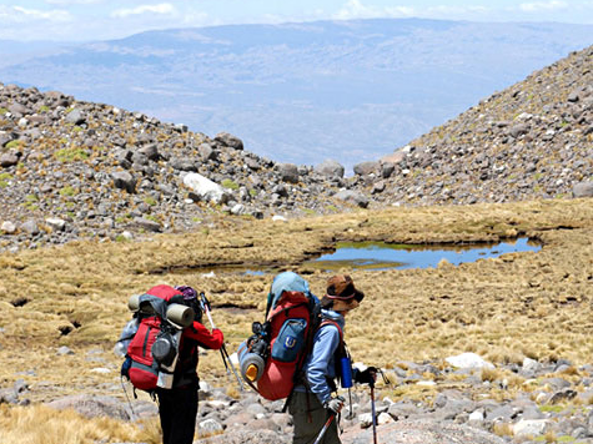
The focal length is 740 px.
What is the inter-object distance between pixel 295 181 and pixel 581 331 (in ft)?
110

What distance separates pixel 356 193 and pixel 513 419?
41123 mm

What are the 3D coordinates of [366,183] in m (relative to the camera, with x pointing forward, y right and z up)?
(62.44, 5.91, 3.21)

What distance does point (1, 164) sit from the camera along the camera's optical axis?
144 feet

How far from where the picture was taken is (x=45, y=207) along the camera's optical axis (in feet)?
131

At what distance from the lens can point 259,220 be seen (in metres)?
43.8

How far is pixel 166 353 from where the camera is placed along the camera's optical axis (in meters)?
7.34

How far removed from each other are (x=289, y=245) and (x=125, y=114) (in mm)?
20944

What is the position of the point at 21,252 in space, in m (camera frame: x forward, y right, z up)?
(34.67, -12.97, -1.45)

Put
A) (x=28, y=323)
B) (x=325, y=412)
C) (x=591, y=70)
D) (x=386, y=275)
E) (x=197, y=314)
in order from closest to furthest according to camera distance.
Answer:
1. (x=325, y=412)
2. (x=197, y=314)
3. (x=28, y=323)
4. (x=386, y=275)
5. (x=591, y=70)

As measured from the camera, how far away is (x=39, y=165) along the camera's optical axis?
43.5 m

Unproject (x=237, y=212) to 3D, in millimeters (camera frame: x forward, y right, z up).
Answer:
(43649, -3481, 549)

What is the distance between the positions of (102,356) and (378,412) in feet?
32.3

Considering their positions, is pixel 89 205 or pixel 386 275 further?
pixel 89 205

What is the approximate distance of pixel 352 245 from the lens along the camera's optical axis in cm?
3881

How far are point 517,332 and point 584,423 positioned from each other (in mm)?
8485

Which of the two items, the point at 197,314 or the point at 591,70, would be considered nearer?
the point at 197,314

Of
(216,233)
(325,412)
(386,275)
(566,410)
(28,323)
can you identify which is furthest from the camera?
(216,233)

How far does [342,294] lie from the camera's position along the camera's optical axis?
6.59 m

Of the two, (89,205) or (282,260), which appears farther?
(89,205)

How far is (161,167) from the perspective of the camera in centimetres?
4613

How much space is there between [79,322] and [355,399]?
12257 mm

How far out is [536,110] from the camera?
64.5 m
